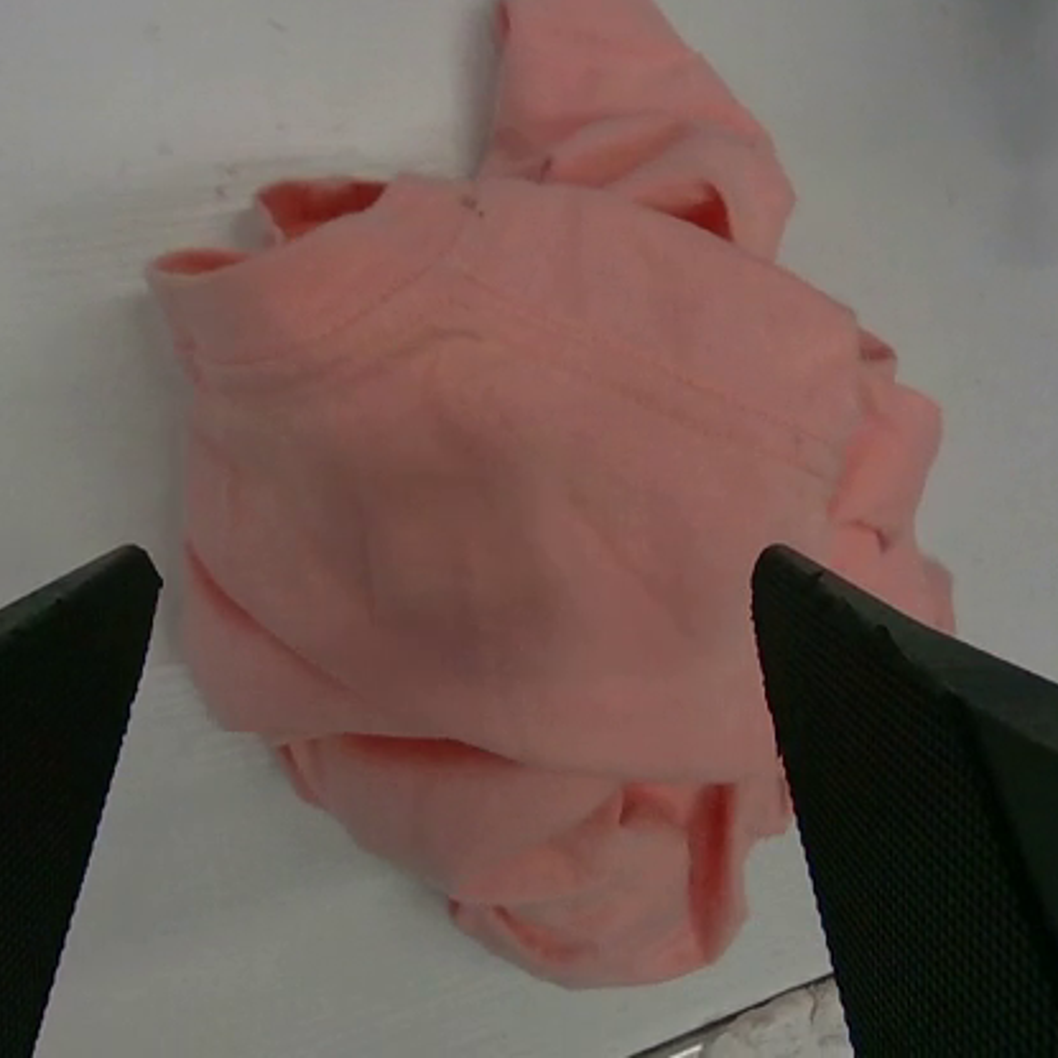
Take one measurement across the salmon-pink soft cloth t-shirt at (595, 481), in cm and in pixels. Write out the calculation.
Actual size ≈ 16.4 cm
Opposite edges: (271, 740), (828, 296)
Apparent size = √((828 - 271)² + (740 - 296)²) = 712 px
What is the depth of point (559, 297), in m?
0.205
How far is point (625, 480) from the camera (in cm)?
20.8
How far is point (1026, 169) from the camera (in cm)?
37.0
